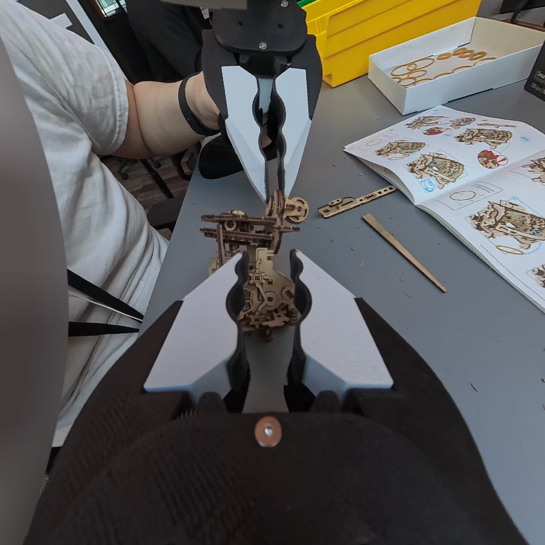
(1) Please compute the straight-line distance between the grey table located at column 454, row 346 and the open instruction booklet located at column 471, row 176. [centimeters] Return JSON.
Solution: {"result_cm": 17.9}
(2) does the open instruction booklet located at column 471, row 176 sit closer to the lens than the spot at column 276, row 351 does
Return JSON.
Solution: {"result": false}
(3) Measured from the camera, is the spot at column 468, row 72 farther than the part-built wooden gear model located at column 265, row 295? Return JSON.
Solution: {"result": true}
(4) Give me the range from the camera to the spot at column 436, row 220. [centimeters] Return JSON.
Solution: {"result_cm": 21.3}
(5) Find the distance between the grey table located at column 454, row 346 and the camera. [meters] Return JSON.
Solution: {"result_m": 0.152}
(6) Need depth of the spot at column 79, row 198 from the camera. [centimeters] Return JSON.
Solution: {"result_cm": 24.8}
